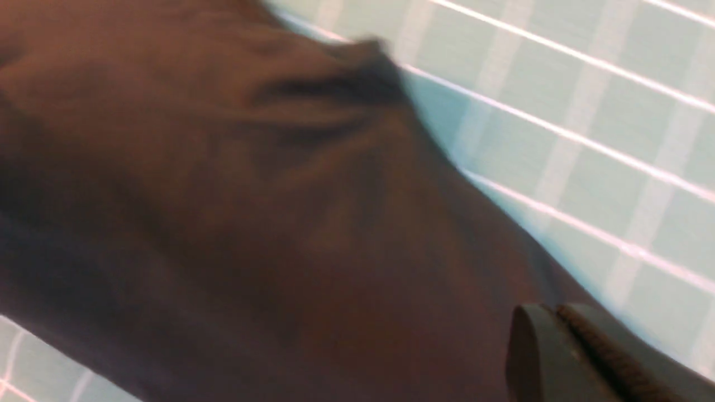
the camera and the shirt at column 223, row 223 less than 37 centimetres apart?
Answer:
yes
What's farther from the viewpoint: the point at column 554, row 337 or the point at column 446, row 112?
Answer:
the point at column 446, row 112
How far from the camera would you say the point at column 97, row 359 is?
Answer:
29.7 centimetres
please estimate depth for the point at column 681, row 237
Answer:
25.1 centimetres
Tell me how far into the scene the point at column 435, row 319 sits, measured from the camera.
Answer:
26.7 centimetres
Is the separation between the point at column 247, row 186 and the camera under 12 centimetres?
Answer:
no
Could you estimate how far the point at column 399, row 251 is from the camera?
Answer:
27.2 centimetres
